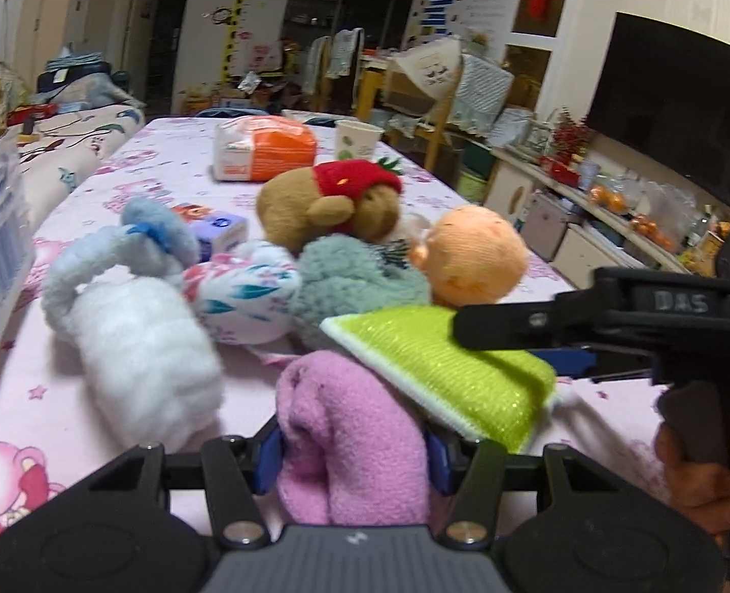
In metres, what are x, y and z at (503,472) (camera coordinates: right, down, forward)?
(0.033, 0.040, 0.077)

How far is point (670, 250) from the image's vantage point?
88.3 cm

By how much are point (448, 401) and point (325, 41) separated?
247.3cm

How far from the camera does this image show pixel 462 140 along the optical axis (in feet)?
5.60

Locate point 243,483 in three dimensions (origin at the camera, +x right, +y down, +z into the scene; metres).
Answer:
(-0.026, 0.040, 0.072)

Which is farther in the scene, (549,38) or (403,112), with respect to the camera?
(403,112)

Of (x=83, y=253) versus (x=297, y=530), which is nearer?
(x=297, y=530)

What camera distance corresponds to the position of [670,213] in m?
0.87

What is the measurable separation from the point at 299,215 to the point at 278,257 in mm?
35

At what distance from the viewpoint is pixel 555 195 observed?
4.011 feet

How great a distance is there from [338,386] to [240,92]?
12.173ft

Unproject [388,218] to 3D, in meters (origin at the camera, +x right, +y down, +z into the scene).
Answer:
(0.013, -0.045, 0.214)

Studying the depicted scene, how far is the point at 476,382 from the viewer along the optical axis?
0.391ft

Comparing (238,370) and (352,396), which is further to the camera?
(238,370)

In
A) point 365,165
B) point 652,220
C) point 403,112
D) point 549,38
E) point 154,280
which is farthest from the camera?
point 403,112

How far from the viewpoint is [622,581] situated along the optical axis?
0.04 meters

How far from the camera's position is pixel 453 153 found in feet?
5.89

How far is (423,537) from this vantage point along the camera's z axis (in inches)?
2.16

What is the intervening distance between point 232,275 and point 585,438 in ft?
0.65

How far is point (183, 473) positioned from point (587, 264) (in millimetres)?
1291

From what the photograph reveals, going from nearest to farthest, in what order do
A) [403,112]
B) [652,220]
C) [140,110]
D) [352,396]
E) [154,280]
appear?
[352,396]
[154,280]
[652,220]
[140,110]
[403,112]

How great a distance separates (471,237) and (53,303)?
0.21 m

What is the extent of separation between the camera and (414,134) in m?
1.75
